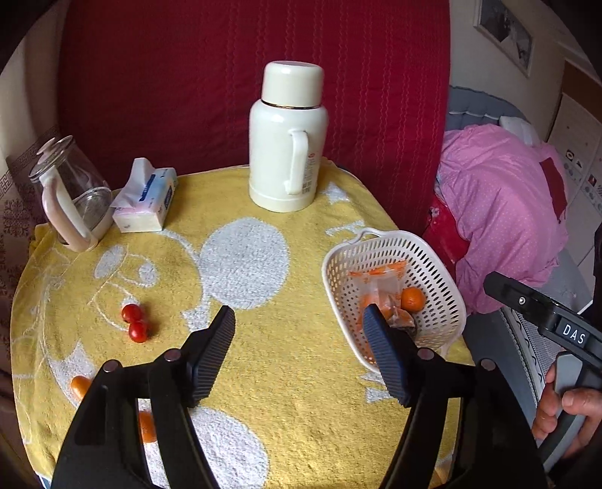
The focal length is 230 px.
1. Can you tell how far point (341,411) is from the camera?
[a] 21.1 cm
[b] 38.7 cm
a
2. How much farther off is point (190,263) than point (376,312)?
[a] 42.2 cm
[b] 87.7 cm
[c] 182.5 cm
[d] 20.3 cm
d
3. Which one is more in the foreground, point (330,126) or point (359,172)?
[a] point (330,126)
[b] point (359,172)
a
